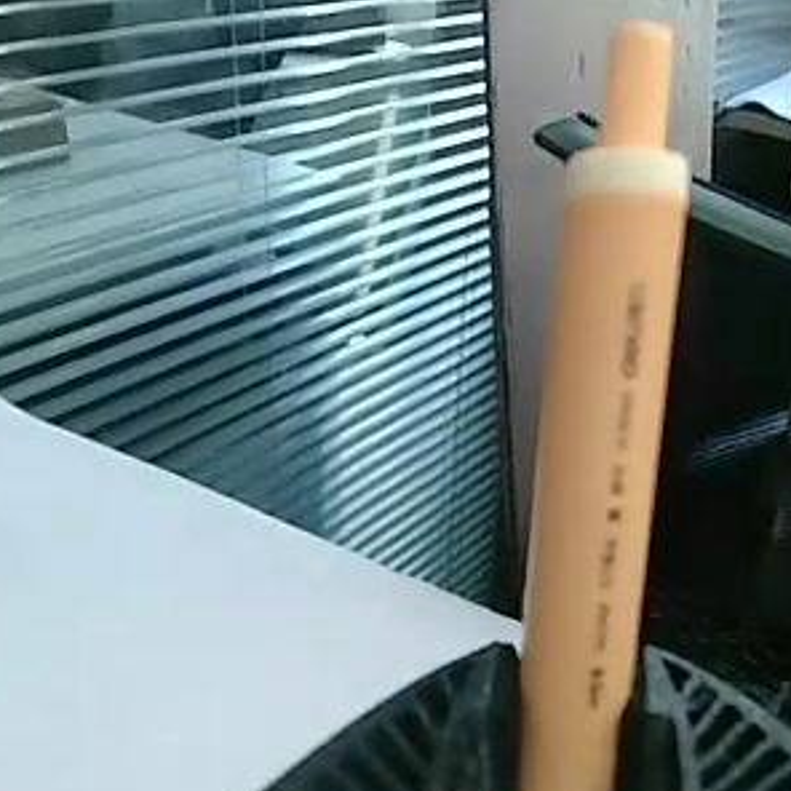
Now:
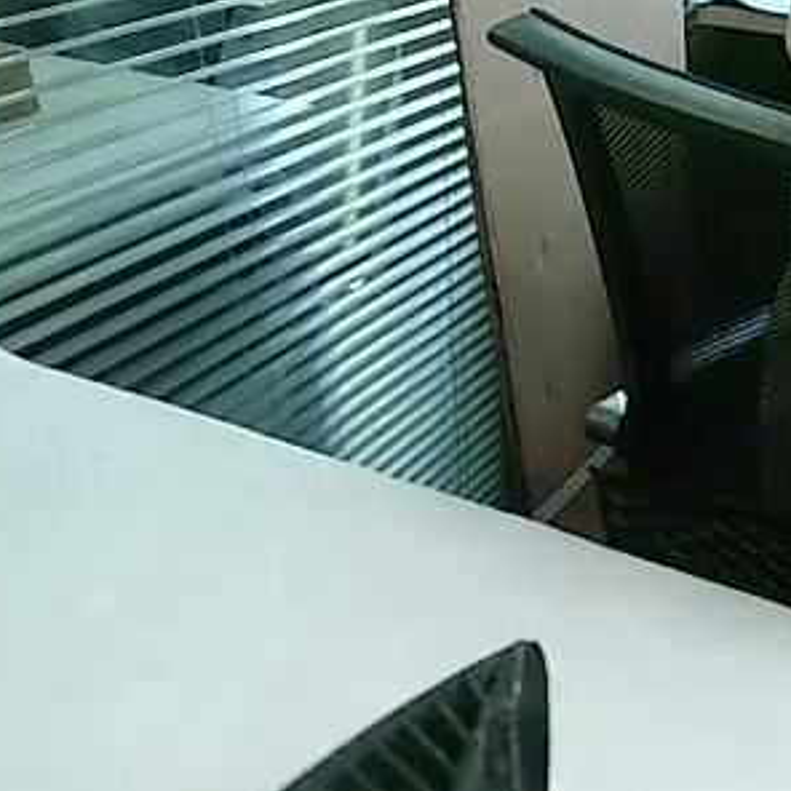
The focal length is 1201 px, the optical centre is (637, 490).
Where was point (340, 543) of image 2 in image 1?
[330, 630]
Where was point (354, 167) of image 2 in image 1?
[371, 241]
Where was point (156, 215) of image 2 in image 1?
[174, 274]
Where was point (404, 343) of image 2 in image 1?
[409, 416]
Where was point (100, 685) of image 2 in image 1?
[70, 762]
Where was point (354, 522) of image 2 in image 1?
[346, 608]
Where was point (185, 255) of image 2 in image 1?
[201, 316]
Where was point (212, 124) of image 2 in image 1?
[240, 190]
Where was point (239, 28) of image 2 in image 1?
[276, 100]
